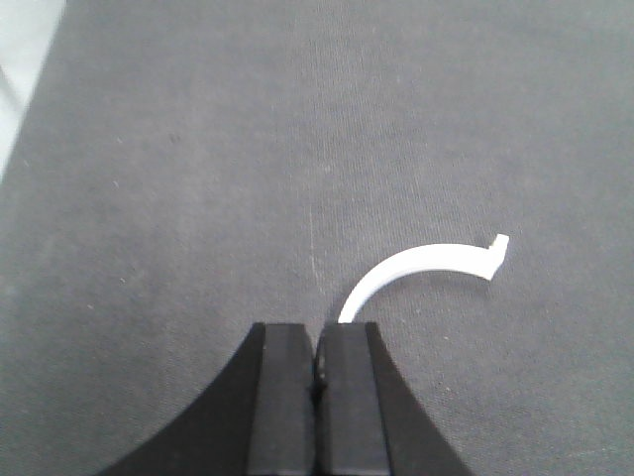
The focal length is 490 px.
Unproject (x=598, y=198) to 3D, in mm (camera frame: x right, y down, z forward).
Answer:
(227, -14, 384)

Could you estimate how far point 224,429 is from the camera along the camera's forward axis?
0.075 metres

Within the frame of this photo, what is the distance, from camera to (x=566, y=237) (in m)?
0.364

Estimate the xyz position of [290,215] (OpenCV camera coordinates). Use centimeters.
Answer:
(-1.1, -0.1, 36.5)

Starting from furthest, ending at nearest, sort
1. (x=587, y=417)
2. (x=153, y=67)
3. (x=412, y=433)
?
(x=153, y=67) > (x=587, y=417) > (x=412, y=433)

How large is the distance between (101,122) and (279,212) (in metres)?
0.173

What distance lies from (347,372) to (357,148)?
12.74 inches

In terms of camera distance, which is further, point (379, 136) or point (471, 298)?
point (379, 136)

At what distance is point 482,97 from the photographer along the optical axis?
0.436m

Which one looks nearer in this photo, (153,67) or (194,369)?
(194,369)

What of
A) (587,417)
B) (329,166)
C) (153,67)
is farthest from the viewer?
(153,67)

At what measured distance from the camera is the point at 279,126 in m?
0.410

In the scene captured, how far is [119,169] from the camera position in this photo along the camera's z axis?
385mm

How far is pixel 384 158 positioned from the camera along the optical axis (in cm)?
39.6

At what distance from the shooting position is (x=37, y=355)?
31.0 centimetres

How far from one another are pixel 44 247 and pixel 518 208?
349mm

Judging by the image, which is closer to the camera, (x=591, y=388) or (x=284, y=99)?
(x=591, y=388)

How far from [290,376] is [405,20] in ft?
1.533

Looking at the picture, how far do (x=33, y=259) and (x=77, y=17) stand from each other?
260 mm

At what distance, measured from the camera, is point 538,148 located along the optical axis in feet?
1.338

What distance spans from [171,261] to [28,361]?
0.344ft

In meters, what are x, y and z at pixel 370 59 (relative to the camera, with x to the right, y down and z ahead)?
(0.060, -0.145, 0.456)

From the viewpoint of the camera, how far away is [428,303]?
0.334 m
